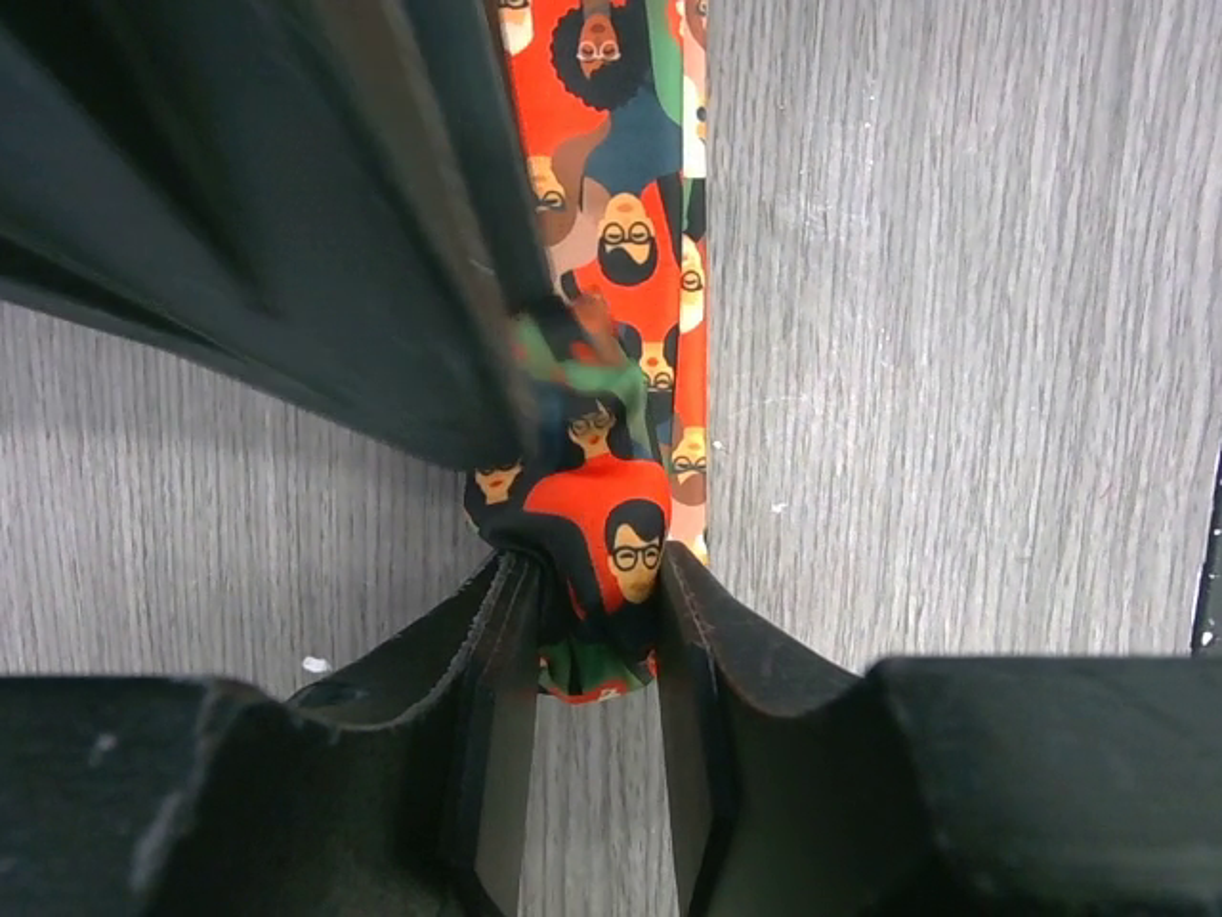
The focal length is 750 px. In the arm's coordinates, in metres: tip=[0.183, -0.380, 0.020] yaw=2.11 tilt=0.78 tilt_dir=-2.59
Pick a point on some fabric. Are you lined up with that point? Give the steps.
Fabric: pixel (604, 71)
Spot straight below the gripper: (596, 554)
Offset right in the picture ~ 0.001 m
Offset up in the picture ~ 0.090 m
Picture right, in the arm's axes = (cos(yaw), sin(yaw)) = (cos(2.11), sin(2.11)) = (-0.513, 0.858)
Picture up, in the arm's axes = (-sin(yaw), cos(yaw)) = (-0.858, -0.513)
Move = offset right * picture right + offset up * picture up = 0.001 * (-0.513, 0.858) + 0.090 * (-0.858, -0.513) = (-0.078, -0.045) m
Target = tip + move = (0.183, -0.380) + (-0.078, -0.045) = (0.105, -0.425) m
Distance to move = sqrt((-0.078)**2 + (-0.045)**2) = 0.090 m
Lined up (within 0.02 m)? 0.090 >= 0.02, so no
